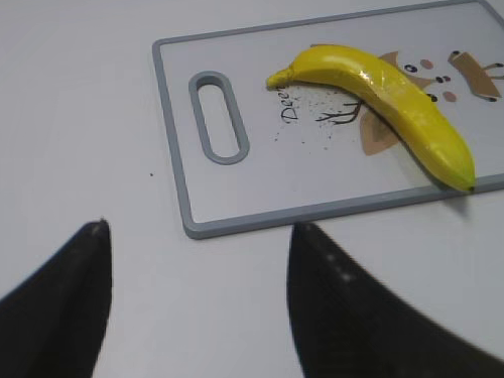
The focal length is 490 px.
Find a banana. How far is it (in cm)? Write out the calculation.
Position in the image: (348, 69)
Opposite edges: (297, 58), (470, 153)
Span in the image = √((470 - 297)² + (153 - 58)²) = 197 px
Real span ≈ 16.1 cm
Distance from the camera = focal length · real span / span in the image = 490 · 16.1 / 197 = 40.0 cm
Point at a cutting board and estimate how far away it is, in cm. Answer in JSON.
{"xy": [299, 152], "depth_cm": 41.6}
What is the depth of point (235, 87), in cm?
47.0
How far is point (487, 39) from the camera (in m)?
0.496
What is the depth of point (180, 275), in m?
0.357
